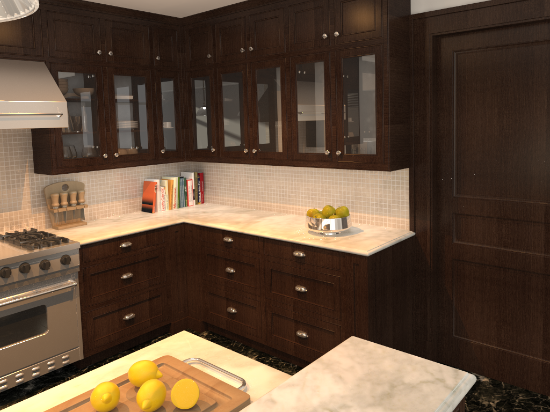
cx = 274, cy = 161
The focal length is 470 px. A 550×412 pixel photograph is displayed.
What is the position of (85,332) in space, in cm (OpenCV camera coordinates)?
(-130, 117, 324)

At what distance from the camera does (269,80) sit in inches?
139

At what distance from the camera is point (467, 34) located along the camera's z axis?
116 inches

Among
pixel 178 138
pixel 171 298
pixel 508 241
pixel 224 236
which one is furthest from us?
pixel 178 138

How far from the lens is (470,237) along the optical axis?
9.99ft

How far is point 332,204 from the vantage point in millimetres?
3607

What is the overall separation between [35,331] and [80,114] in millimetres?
1507

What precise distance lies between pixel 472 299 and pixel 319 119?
1.54m

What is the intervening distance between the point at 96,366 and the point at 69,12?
2511 millimetres

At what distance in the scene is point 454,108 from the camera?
9.96 feet

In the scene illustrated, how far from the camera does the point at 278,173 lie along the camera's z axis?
394 centimetres

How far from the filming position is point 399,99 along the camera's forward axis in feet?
9.87

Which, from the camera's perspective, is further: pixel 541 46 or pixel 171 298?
pixel 171 298

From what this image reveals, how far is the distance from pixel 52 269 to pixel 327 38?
2322 mm

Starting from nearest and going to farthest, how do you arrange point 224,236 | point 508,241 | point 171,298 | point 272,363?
1. point 508,241
2. point 272,363
3. point 224,236
4. point 171,298

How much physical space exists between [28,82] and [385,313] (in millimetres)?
2692

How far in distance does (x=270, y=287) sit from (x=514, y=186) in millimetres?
1690

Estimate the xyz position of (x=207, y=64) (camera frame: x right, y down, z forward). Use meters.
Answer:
(-0.56, -0.81, 3.96)

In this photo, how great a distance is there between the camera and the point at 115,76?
369 centimetres

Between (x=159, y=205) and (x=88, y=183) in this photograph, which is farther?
(x=159, y=205)

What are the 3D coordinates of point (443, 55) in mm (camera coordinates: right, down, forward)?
(1082, -680, 3046)

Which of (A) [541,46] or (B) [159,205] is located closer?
(A) [541,46]

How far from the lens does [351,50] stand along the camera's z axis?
3.05 meters
